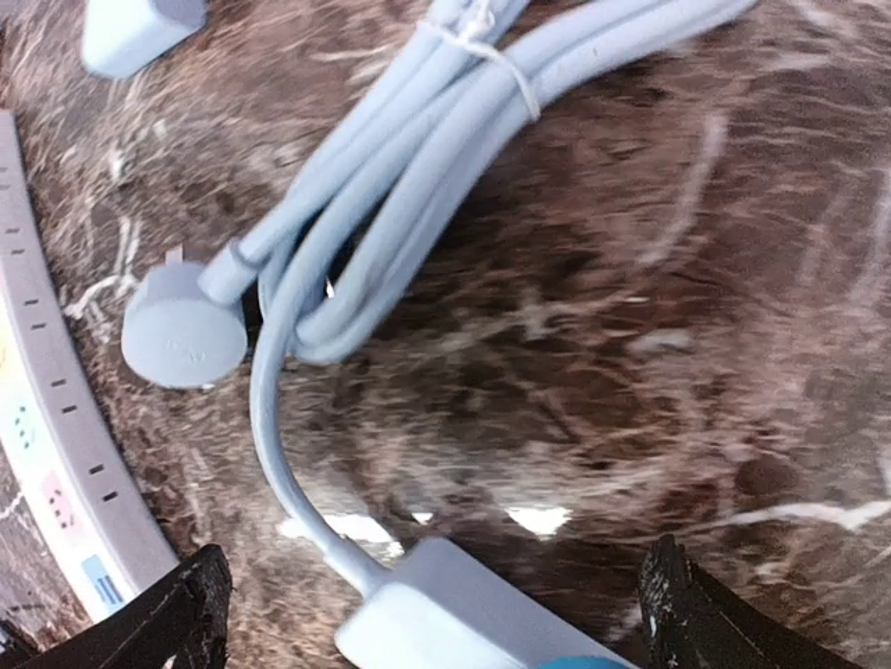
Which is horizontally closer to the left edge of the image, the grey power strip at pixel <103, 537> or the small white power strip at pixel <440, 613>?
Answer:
the grey power strip
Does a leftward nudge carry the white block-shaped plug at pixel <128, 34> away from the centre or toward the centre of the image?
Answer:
away from the centre
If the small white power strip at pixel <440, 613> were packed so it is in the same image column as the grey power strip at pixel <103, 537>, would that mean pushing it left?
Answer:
yes
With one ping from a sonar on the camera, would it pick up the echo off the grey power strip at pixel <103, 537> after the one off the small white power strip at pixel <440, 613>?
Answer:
yes
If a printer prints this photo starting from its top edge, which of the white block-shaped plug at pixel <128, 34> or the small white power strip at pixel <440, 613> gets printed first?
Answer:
the white block-shaped plug
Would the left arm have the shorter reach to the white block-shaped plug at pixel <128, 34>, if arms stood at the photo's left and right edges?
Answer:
yes
